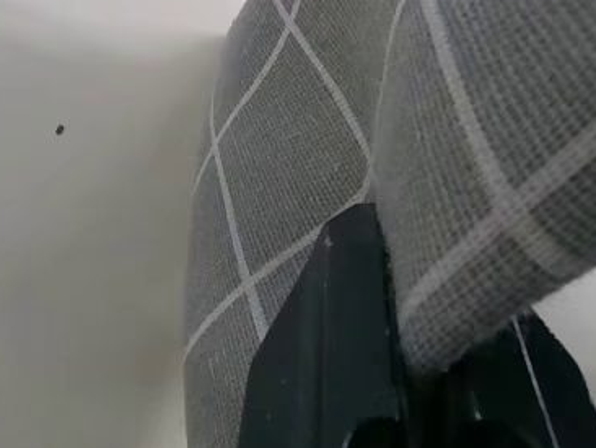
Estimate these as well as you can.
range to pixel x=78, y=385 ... 14.0cm.
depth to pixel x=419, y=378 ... 6.5cm.
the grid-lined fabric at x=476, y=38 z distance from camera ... 6.7cm.
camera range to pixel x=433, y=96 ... 7.0cm.
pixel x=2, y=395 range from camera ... 13.5cm.
